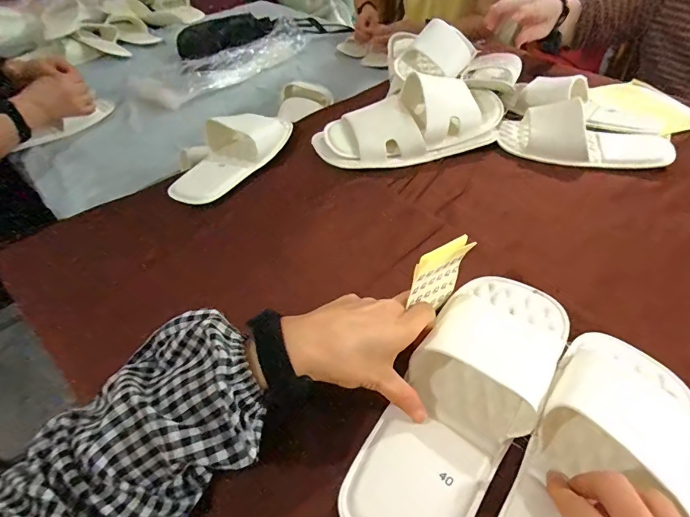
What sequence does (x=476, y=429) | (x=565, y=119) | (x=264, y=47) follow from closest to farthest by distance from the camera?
1. (x=476, y=429)
2. (x=565, y=119)
3. (x=264, y=47)

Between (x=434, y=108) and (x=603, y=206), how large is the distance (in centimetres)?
26.7

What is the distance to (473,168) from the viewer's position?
0.56m

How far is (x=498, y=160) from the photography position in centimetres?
57.4

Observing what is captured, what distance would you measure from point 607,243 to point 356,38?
2.879ft

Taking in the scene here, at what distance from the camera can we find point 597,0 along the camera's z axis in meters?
0.81

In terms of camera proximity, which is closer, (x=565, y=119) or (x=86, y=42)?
(x=565, y=119)

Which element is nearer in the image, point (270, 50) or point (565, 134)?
point (565, 134)

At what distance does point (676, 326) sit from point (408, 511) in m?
0.34

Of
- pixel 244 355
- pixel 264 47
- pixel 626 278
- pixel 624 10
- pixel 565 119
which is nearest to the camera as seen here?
pixel 244 355

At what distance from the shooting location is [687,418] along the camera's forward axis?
308 mm

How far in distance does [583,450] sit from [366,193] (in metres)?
0.38

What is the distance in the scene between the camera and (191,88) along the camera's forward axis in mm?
908

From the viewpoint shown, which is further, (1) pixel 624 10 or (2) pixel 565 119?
(1) pixel 624 10

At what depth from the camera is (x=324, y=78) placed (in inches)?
41.57

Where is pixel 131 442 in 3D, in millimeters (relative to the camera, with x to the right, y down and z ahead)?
(-146, 126, 274)

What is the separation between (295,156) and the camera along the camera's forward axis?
23.03 inches

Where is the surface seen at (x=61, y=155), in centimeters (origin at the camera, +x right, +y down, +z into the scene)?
(-52.6, -19.2, 75.1)

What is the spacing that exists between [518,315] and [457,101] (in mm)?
344

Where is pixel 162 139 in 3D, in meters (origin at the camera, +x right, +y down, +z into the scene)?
(-0.398, -0.260, 0.874)

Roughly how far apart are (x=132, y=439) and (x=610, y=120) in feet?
2.50

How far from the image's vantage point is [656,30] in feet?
2.59

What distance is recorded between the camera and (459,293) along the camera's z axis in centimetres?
38.8
